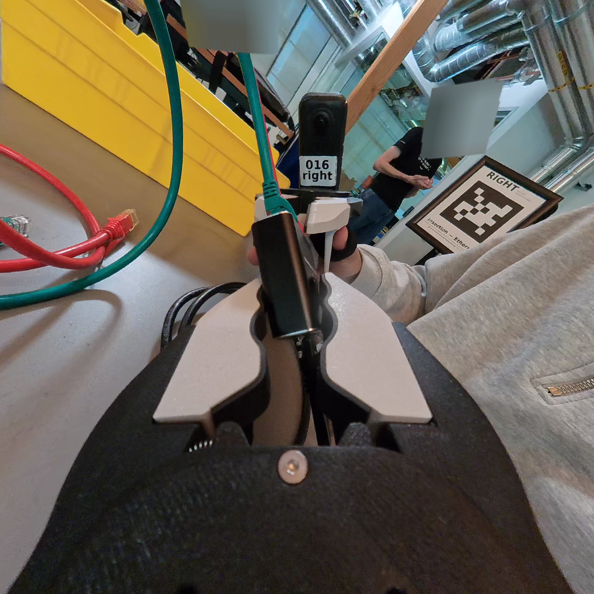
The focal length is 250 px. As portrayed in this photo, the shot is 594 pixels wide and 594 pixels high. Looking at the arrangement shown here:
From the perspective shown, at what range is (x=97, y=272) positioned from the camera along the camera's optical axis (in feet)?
0.508

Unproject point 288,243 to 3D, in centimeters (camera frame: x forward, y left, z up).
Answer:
(10.8, 0.4, 2.3)

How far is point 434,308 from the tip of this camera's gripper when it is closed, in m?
0.279

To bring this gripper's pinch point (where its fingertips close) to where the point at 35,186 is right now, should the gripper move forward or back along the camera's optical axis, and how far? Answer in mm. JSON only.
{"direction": "forward", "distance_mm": 37}

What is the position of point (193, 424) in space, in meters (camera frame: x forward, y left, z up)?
(0.062, 0.026, -0.032)

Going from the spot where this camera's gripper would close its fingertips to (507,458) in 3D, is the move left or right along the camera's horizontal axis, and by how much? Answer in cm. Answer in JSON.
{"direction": "right", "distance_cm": 4.8}

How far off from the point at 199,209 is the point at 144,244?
6.95 inches

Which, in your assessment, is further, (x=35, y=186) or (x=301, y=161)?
(x=301, y=161)

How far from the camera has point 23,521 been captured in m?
0.084

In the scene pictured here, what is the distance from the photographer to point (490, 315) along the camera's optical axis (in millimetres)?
279

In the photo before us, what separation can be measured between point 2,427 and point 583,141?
12.155 ft

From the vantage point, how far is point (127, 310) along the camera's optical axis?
0.163m

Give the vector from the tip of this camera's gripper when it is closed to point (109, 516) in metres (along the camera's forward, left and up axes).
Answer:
(-0.101, 0.031, -0.048)

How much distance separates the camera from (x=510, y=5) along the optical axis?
1782 mm

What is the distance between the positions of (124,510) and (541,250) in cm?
40.1

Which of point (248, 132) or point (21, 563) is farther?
point (248, 132)

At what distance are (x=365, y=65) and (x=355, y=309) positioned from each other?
6.067 metres

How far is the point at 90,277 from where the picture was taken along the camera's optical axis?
0.151 metres

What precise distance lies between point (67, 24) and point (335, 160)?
0.256 m

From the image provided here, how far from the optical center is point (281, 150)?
5.491 feet

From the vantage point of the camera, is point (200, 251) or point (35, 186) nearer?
point (35, 186)

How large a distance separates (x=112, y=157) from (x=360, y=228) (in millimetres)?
2015

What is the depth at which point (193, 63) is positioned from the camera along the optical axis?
145.9 centimetres

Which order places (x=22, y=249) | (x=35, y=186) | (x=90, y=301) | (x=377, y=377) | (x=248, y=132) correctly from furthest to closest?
(x=248, y=132) > (x=35, y=186) > (x=90, y=301) > (x=22, y=249) > (x=377, y=377)

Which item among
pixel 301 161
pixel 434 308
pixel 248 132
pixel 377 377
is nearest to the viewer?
pixel 377 377

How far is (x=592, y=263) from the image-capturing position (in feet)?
0.826

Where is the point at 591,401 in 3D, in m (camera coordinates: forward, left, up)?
(0.191, -0.225, -0.080)
